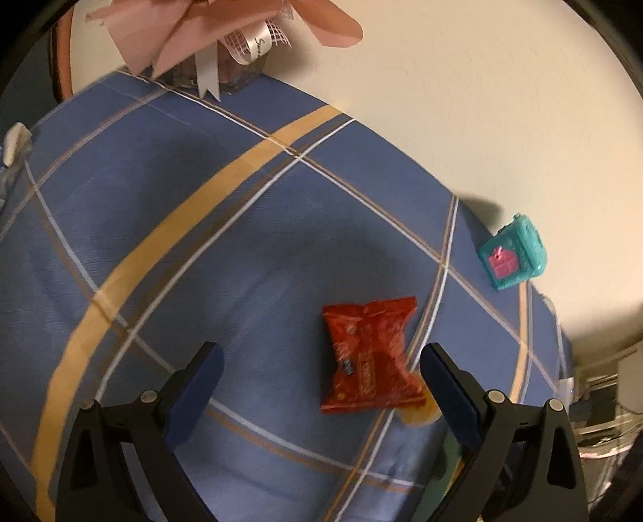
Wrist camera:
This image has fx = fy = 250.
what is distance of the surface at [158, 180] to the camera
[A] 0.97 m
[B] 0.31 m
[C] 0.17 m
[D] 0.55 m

C

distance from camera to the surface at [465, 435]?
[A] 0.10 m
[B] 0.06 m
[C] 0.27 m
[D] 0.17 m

B

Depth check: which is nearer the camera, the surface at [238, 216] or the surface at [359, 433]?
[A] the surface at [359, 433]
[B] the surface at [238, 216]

A

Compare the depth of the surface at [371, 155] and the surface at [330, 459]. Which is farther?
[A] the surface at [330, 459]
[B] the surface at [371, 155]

B

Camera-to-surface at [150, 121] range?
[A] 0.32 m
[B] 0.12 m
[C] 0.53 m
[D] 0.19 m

D

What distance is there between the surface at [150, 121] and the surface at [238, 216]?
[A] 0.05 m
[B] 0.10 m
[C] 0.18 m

C

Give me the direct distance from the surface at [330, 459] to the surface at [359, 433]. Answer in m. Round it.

0.03 m

